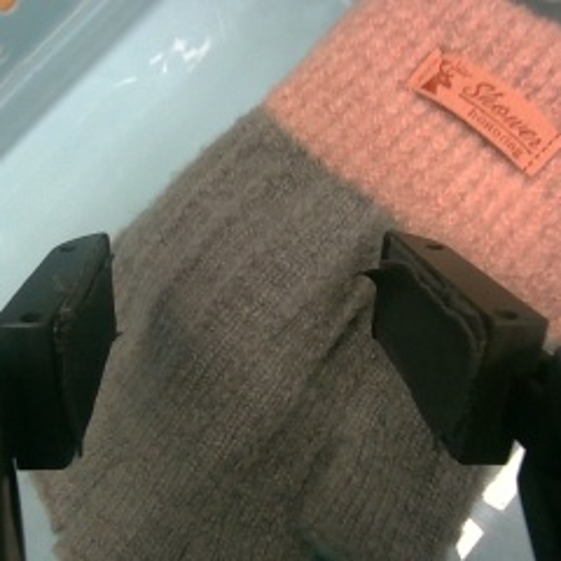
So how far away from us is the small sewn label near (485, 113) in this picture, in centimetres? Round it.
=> 14
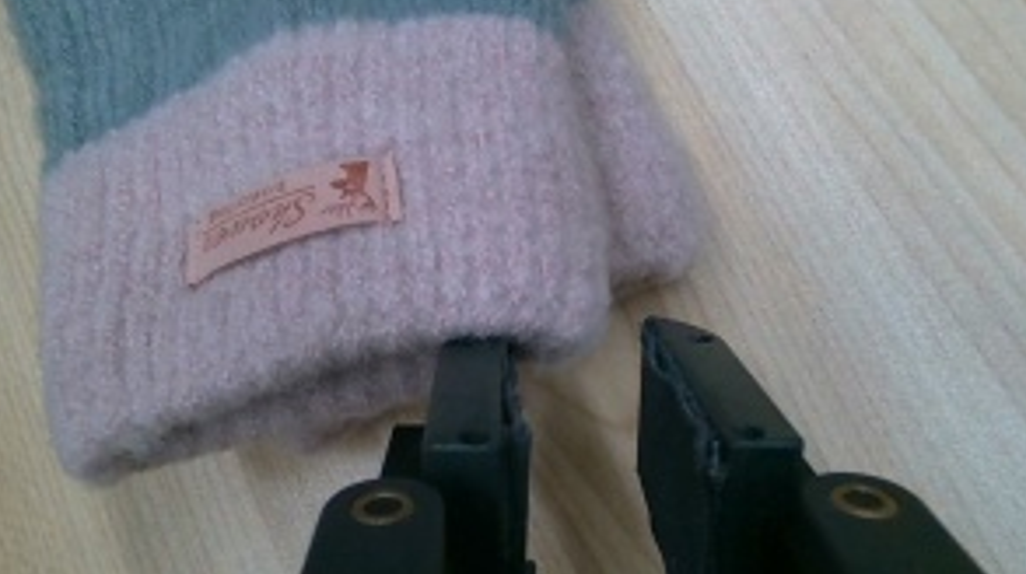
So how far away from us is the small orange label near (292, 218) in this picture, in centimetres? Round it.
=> 11
